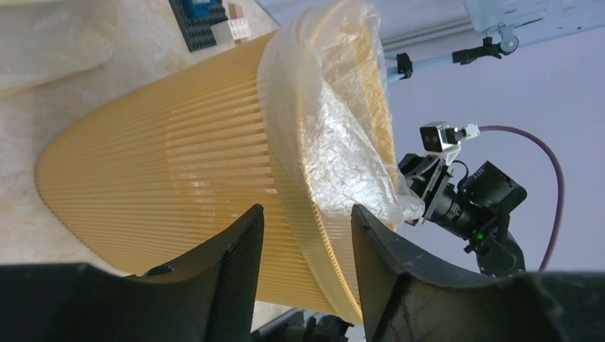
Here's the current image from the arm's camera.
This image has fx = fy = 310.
The actual distance between the surface at x=103, y=183 and the surface at x=128, y=20 is close to 11 inches.
Comparing the surface at x=289, y=181 and the surface at x=182, y=234, the smaller distance from the camera belongs to the surface at x=289, y=181.
As far as I can tell, the surface at x=426, y=51 is 36 inches from the camera.
From the viewpoint of this photo, the surface at x=84, y=58 is 12 inches away.
The camera sees the surface at x=103, y=183 at a depth of 10 inches.
The surface at x=128, y=20 appears at a camera distance of 16 inches.
